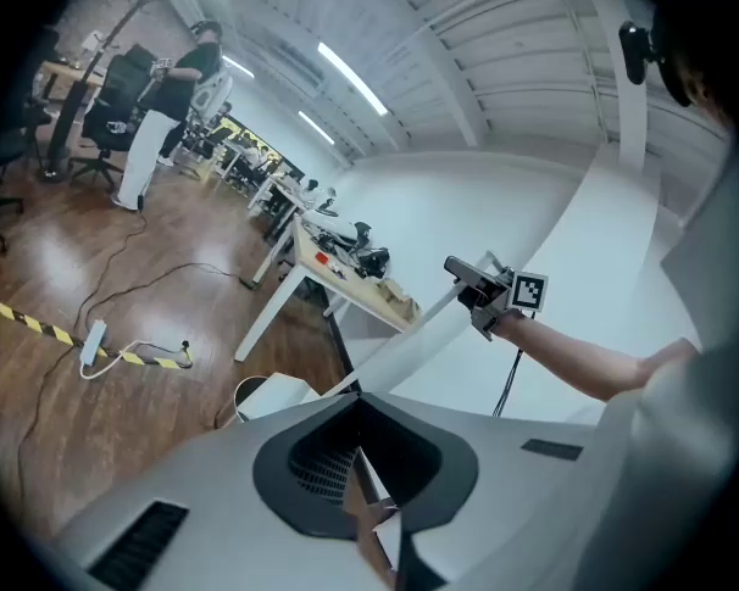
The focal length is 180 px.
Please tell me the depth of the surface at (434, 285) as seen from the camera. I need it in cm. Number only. 141.9
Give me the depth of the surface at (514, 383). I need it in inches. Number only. 25.2
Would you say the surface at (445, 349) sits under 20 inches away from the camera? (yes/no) no
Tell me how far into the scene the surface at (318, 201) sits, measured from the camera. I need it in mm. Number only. 3433
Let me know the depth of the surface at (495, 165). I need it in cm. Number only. 148.2
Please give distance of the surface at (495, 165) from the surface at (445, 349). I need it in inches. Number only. 77.4
